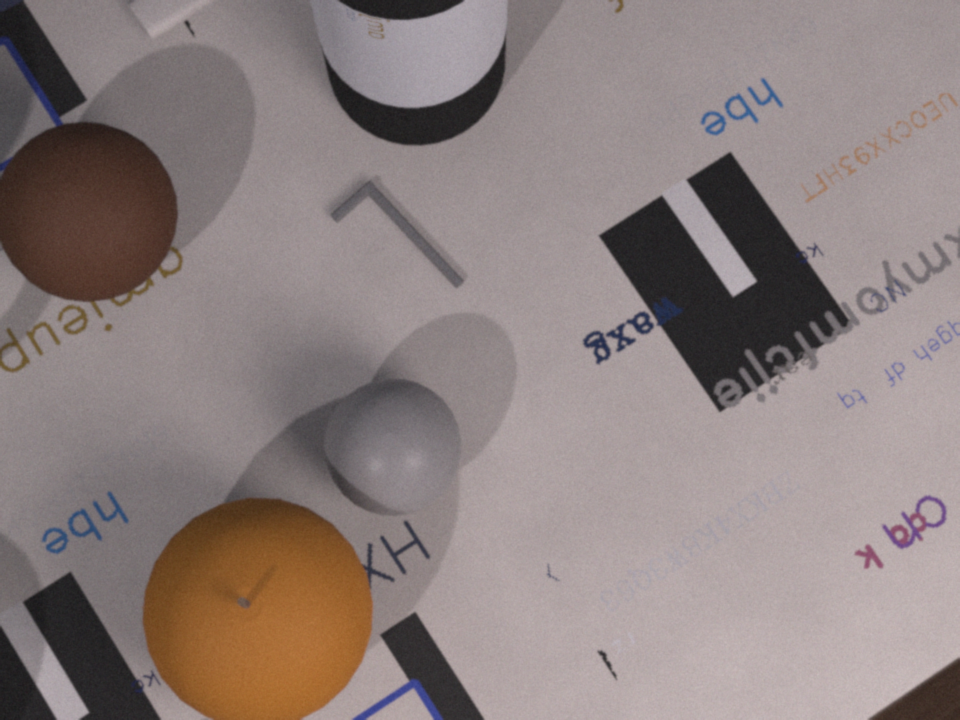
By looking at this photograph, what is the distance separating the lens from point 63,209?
0.599 meters

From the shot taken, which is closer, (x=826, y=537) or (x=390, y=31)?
(x=390, y=31)

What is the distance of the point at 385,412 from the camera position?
1.971ft

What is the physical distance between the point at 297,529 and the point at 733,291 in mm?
169

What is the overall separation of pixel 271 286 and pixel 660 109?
0.466 feet

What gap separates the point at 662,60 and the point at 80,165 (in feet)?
0.649

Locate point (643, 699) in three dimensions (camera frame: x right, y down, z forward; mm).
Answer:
(51, 107, 625)

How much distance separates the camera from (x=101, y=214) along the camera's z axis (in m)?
0.600

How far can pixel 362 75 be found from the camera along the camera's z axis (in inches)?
23.72

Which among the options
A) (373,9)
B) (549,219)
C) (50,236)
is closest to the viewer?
(373,9)

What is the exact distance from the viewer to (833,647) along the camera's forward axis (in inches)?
24.71

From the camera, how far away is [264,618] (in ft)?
1.861

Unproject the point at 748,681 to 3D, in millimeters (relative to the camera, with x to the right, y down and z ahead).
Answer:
(85, 101, 626)

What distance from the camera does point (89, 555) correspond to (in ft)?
2.081

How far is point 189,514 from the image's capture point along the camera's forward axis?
0.637 metres

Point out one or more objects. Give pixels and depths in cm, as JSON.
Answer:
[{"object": "ball", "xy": [86, 211], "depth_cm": 59.9}]

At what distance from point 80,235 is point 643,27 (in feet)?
0.665

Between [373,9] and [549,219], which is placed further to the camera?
[549,219]
